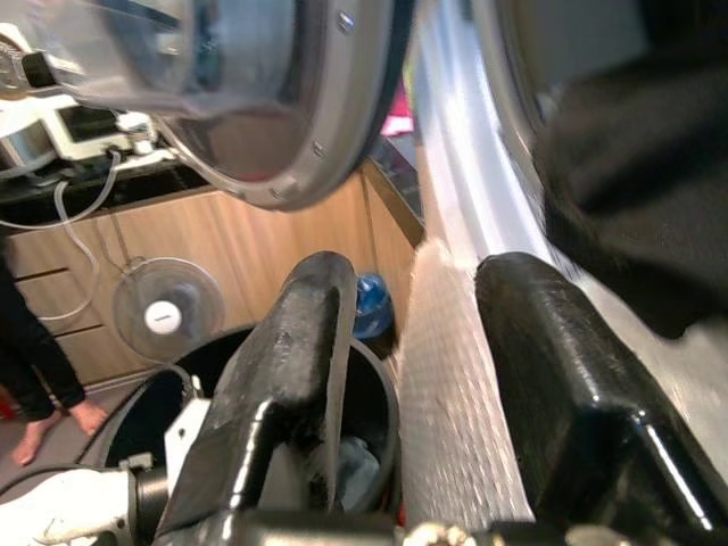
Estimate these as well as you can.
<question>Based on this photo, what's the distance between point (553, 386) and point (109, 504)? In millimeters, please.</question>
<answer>318 mm</answer>
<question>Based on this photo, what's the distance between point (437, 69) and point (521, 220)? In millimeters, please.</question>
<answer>97 mm</answer>
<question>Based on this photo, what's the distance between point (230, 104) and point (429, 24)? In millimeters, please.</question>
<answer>130 mm</answer>
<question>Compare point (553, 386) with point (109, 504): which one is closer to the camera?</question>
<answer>point (553, 386)</answer>
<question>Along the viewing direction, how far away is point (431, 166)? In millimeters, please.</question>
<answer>274 mm</answer>
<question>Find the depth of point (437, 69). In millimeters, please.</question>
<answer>254 mm</answer>
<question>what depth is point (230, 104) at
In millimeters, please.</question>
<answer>289 mm</answer>
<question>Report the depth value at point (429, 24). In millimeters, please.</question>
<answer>249 mm</answer>
